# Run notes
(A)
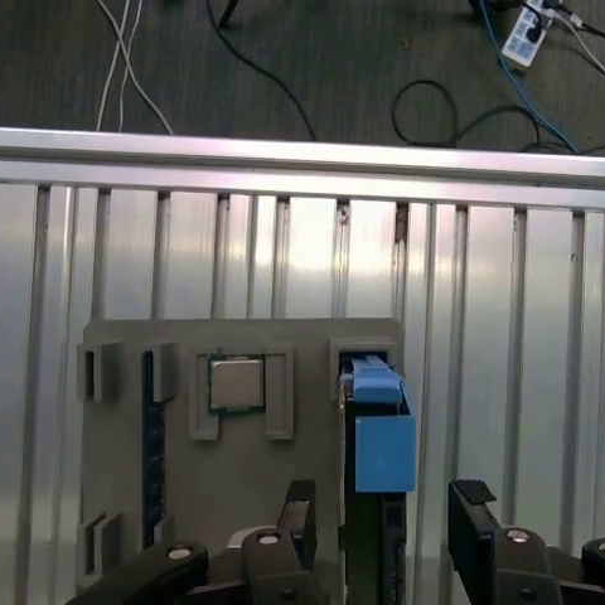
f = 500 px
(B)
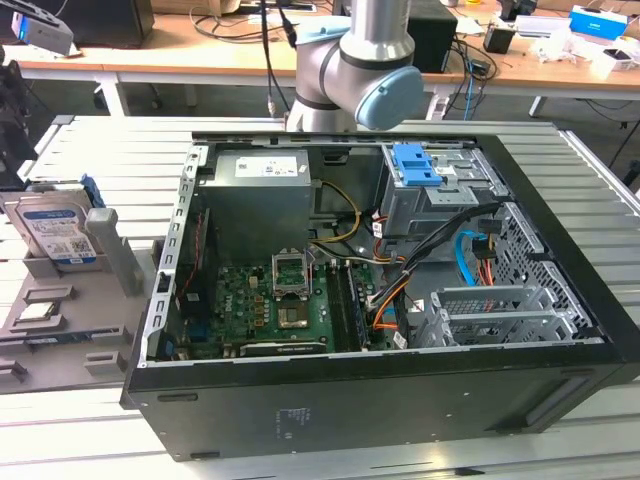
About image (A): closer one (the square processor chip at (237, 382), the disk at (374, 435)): the disk
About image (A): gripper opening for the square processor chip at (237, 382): 1.2 in
